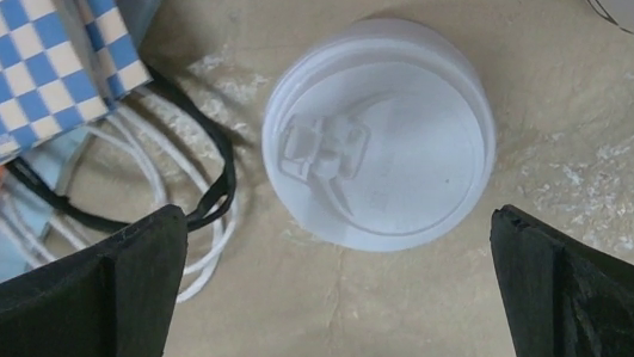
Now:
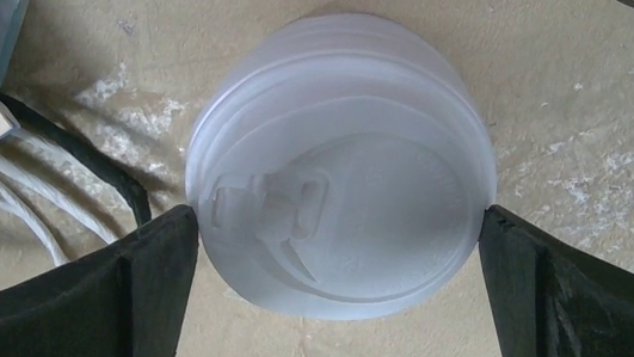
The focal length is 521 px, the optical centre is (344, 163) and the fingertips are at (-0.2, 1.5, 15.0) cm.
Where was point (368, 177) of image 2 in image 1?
[401, 131]
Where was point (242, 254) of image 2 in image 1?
[302, 185]
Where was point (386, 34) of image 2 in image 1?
[425, 32]
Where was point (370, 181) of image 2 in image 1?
[402, 134]
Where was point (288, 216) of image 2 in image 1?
[337, 157]
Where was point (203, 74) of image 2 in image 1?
[284, 57]
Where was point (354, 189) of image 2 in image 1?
[388, 137]
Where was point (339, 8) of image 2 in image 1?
[392, 14]
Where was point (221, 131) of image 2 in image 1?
[293, 89]
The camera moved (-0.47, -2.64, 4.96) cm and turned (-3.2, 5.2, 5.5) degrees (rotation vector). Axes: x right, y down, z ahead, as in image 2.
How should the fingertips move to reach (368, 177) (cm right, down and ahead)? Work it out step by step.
Match in image 1: (401, 131)
Lens distortion: small
With the camera's turn undone = (401, 131) rotated by (3.2, -5.2, -5.5) degrees = (349, 99)
Shift in y = 99 - 177 = -78 px
Pixels from centre = 99 - 163 = -64 px
Depth = (focal length * move down - pixels from centre * move ahead) / shift = (521 * (-2.64) - (-64) * 4.96) / (-78) = (-1375.44 - (-317.44)) / (-78) = -1058 / (-78) = 13.6 cm
Right of the camera = (x - centre x) * depth / focal length = (368 - 344) * 13.6 / 521 = 0.6 cm
Down from the camera = (y - centre y) * depth / focal length = (177 - 163) * 13.6 / 521 = 0.4 cm
Offset = (right, down, depth) - fingertips = (0.6, 0.4, 13.6) - (-0.2, 1.5, 15.0) = (0.8, -1.1, -1.4) cm
Between the fingers? maybe
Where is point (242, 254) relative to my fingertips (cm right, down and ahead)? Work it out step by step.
Match in image 1: (302, 185)
Lens distortion: small
With the camera's turn undone = (302, 185) rotated by (3.2, -5.2, -5.5) degrees = (255, 162)
Shift in y = 162 - 254 = -92 px
Pixels from centre = 162 - 163 = -1 px
Depth = (focal length * move down - pixels from centre * move ahead) / shift = (521 * (-2.64) - (-1) * 4.96) / (-92) = (-1375.44 - (-4.96)) / (-92) = -1370.48 / (-92) = 14.9 cm
Right of the camera = (x - centre x) * depth / focal length = (242 - 344) * 14.9 / 521 = -2.9 cm
Down from the camera = (y - centre y) * depth / focal length = (254 - 163) * 14.9 / 521 = 2.6 cm
Offset = (right, down, depth) - fingertips = (-2.9, 2.6, 14.9) - (-0.2, 1.5, 15.0) = (-2.7, 1.1, -0.1) cm
Between the fingers? maybe
